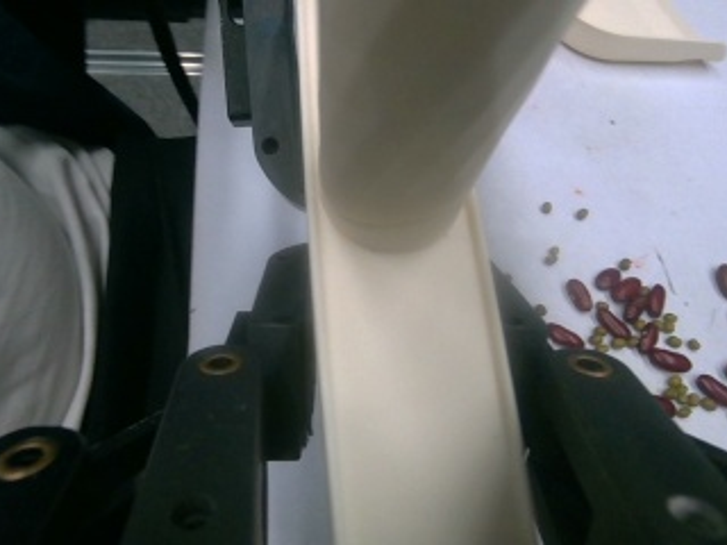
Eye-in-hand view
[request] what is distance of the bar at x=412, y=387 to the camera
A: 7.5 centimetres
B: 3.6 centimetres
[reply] A: 7.5 centimetres
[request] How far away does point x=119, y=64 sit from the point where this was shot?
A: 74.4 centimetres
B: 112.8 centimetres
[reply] B: 112.8 centimetres
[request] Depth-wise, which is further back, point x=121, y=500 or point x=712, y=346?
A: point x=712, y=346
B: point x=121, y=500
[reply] A: point x=712, y=346
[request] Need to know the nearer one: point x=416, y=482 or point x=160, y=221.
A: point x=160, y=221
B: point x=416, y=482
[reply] B: point x=416, y=482
